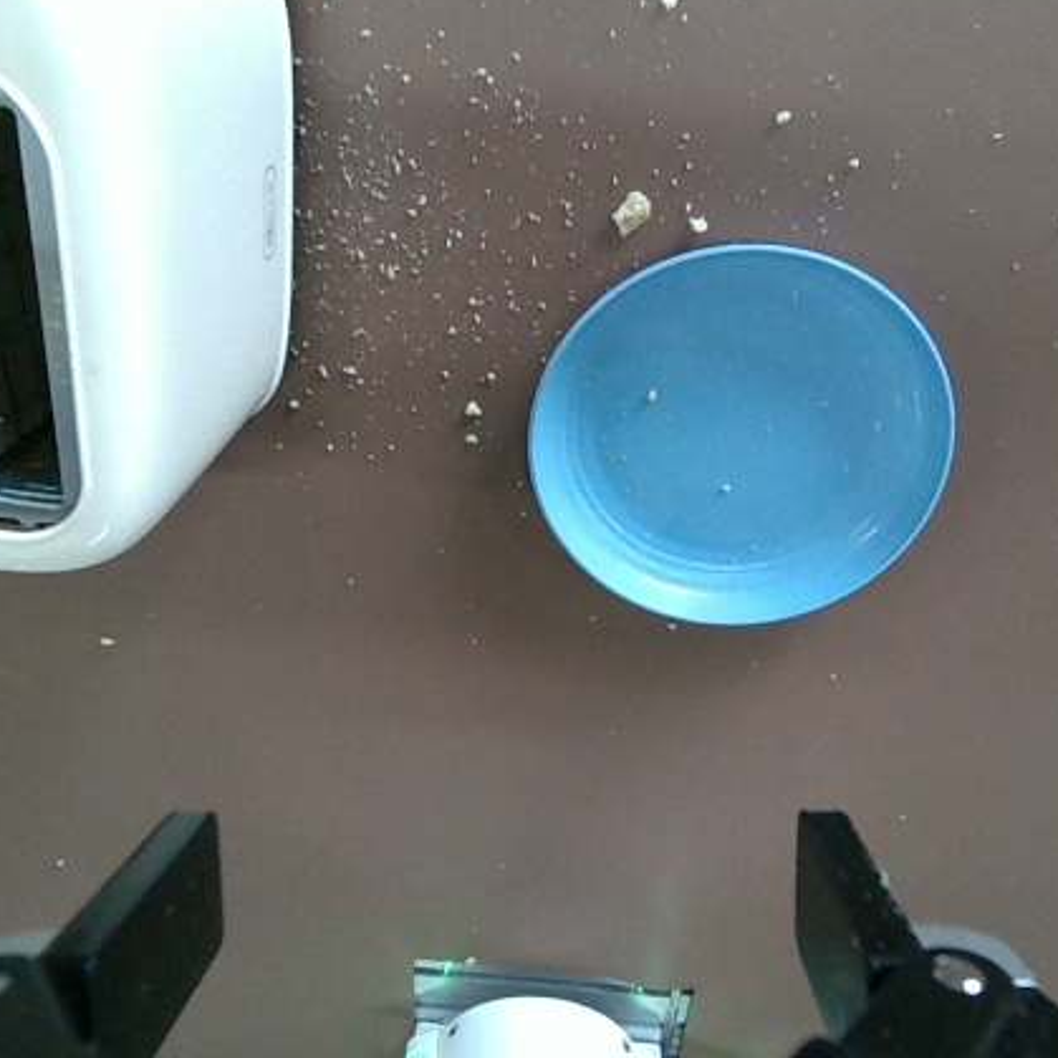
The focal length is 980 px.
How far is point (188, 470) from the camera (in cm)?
36.3
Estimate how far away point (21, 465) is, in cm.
33.9
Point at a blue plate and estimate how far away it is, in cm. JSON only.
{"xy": [743, 450], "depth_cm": 47.9}
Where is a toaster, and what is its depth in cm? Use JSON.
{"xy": [51, 23], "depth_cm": 25.6}
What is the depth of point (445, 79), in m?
0.409
